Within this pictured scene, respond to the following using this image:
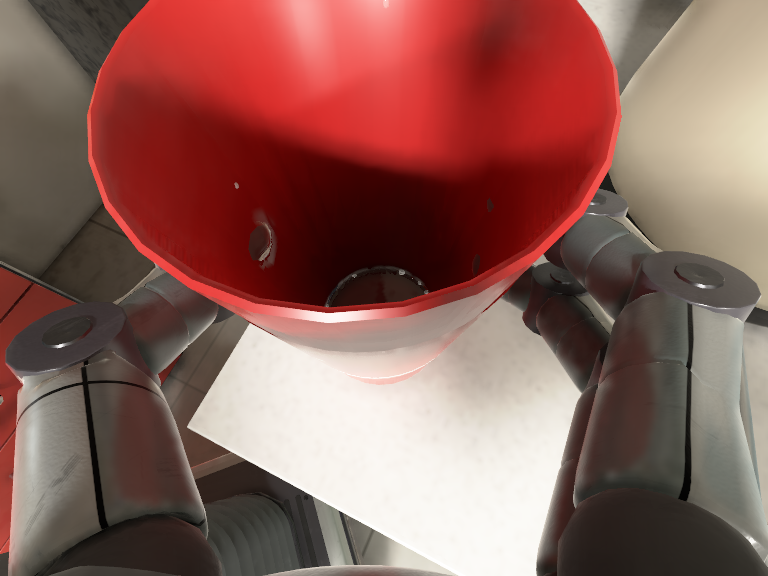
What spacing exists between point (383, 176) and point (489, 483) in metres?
0.127

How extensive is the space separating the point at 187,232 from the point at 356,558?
0.929m

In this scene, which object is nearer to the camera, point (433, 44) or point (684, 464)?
point (684, 464)

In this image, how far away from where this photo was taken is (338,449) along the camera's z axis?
170mm

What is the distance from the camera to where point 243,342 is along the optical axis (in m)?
0.189

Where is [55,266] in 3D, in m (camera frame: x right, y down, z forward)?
(-1.006, -0.066, 1.243)

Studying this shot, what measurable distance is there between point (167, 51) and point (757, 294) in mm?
114

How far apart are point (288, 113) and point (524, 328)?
13.6 centimetres

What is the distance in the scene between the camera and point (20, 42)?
0.967 meters

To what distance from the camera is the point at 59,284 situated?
48.00 inches

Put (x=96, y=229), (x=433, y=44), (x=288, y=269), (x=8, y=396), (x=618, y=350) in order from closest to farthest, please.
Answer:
(x=618, y=350)
(x=433, y=44)
(x=288, y=269)
(x=8, y=396)
(x=96, y=229)

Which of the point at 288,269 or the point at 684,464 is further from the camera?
the point at 288,269

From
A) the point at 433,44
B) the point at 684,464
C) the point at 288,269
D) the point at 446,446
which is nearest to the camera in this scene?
the point at 684,464

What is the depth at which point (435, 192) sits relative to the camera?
140mm

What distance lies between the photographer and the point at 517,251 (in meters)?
0.086

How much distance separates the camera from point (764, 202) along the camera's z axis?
5.47 inches

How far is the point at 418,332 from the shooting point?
0.065 metres

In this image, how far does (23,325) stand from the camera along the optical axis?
657 millimetres

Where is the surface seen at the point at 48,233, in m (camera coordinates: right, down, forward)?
(-0.995, -0.162, 1.204)

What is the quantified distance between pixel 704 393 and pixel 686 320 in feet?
0.042

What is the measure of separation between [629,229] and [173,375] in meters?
1.218

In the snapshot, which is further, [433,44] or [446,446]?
[446,446]

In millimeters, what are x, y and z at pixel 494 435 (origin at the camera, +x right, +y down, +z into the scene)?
(46, 62, 171)
